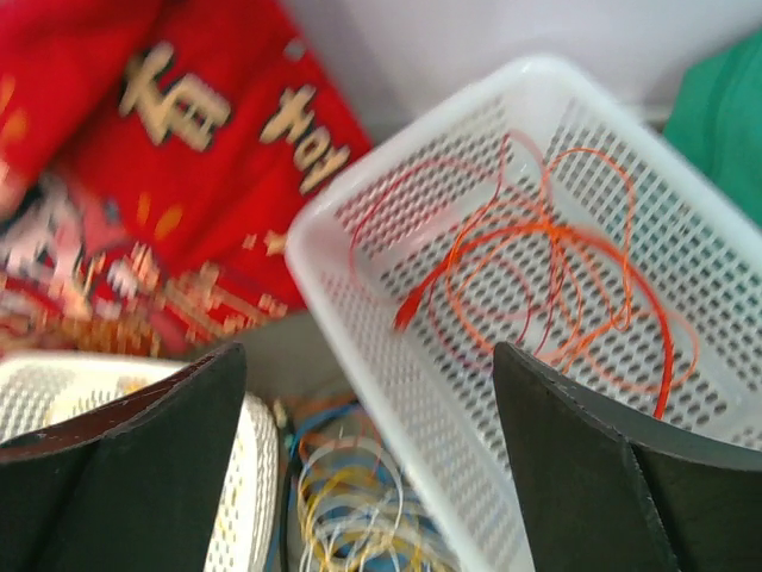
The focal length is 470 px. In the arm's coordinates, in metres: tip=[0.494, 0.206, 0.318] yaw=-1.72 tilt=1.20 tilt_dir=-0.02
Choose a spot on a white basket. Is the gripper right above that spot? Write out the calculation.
White basket: pixel (432, 408)
Spot straight below the gripper: (472, 406)
Gap right in the image ≈ -0.028 m
Gap up in the image ≈ -0.002 m
Image right, in the arm's axes = (cos(yaw), sin(yaw)) = (cos(-1.72), sin(-1.72)) = (-0.149, -0.989)
Image up, in the arm's axes = (-sin(yaw), cos(yaw)) = (0.989, -0.149)
Move = gap right · image right + gap up · image up = -0.028 · (-0.149, -0.989) + (-0.002) · (0.989, -0.149) = (0.002, 0.028) m
Goal = tip + move = (0.494, 0.206) + (0.002, 0.028) = (0.496, 0.234) m
Length of the move = √(0.002² + 0.028²) = 0.028 m
Lined up (within 0.02 m)? 0.028 ≥ 0.02, so no
